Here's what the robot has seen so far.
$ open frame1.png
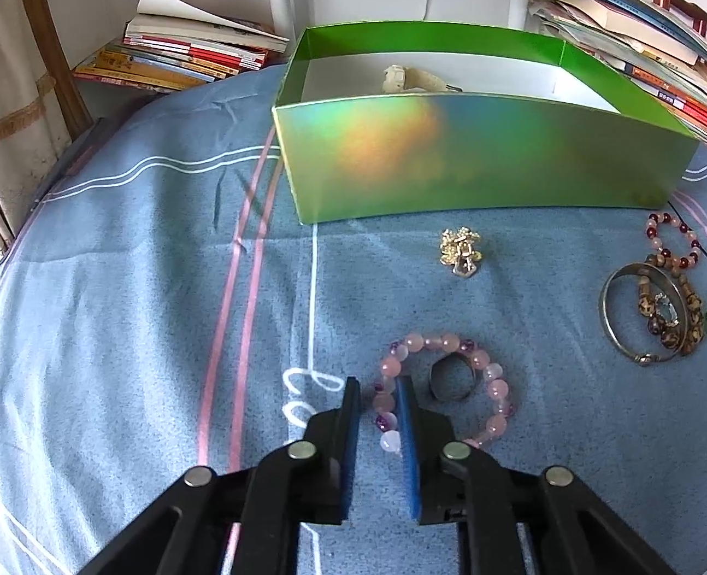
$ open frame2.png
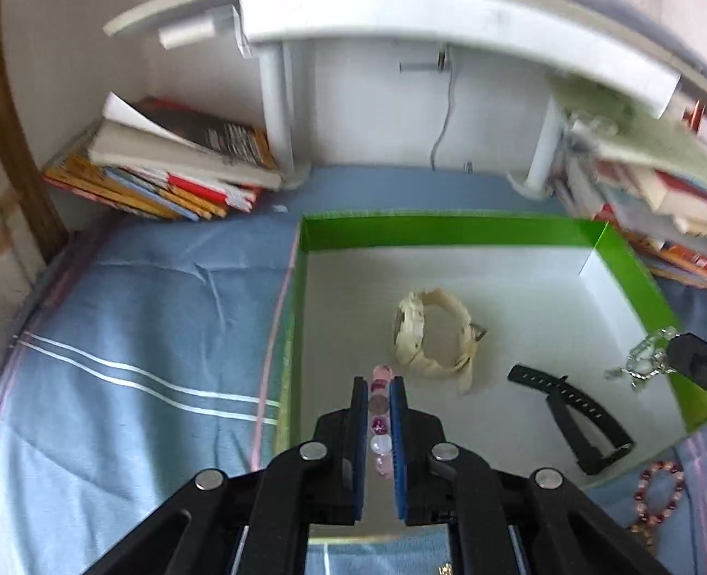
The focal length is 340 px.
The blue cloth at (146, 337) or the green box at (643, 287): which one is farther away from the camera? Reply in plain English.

Comparing how far the blue cloth at (146, 337) and the green box at (643, 287) are from the camera, the farther is the blue cloth.

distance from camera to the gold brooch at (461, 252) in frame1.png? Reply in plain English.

The gold brooch at (461, 252) in frame1.png is at a depth of 15.5 centimetres.

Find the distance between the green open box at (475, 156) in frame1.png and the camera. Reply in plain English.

The distance between the lens and the green open box at (475, 156) in frame1.png is 15.1 centimetres.

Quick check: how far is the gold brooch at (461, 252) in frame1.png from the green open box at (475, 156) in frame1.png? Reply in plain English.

Going straight from the gold brooch at (461, 252) in frame1.png to the green open box at (475, 156) in frame1.png covers 5.0 centimetres.

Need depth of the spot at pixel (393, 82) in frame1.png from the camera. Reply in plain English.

The range from the camera to the spot at pixel (393, 82) in frame1.png is 22.5 centimetres.

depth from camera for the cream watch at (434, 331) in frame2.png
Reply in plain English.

The cream watch at (434, 331) in frame2.png has a depth from the camera of 25.1 centimetres.

